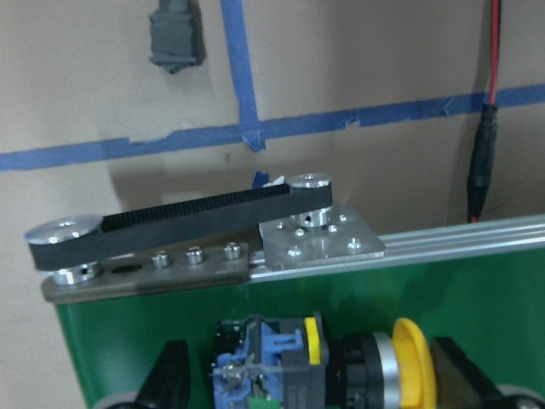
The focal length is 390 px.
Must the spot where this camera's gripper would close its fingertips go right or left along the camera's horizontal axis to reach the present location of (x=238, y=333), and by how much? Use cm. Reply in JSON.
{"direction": "left", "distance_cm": 2.6}

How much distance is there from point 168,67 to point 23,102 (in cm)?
7.5

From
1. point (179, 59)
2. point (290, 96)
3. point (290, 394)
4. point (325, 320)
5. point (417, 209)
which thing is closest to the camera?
point (290, 394)

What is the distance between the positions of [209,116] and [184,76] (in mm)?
22

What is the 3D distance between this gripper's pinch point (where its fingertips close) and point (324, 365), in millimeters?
25

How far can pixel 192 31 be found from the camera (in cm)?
17.8

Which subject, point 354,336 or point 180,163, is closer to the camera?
point 354,336

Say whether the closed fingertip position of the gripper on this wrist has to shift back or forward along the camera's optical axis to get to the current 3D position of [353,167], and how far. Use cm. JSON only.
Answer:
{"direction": "forward", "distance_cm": 5.3}

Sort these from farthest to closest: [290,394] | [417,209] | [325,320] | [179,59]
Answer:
[417,209] > [179,59] > [325,320] > [290,394]

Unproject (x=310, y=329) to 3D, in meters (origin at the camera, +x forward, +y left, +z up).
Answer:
(0.146, -0.013, -0.046)

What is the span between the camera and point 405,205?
0.728 ft

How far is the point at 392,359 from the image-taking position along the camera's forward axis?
13.8 cm

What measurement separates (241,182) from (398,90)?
94 millimetres

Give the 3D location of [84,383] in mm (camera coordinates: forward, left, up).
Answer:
(159, 77, -72)

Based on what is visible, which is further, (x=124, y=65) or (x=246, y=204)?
(x=124, y=65)

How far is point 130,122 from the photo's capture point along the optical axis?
0.198m

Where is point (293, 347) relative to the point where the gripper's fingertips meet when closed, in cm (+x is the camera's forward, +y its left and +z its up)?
(-1.8, 0.6, 0.7)

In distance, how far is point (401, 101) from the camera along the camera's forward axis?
20.5cm

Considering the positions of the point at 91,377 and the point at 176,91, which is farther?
the point at 176,91

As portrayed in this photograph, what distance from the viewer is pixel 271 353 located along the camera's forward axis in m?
0.140

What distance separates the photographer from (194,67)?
193 millimetres

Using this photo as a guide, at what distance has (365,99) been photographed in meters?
0.203

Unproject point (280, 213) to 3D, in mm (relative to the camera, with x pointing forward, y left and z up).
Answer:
(168, -2, -3)

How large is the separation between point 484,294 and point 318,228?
0.072 m

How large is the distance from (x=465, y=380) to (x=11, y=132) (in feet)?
0.728

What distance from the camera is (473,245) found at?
156 mm

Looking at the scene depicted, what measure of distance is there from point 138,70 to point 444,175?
17.0 cm
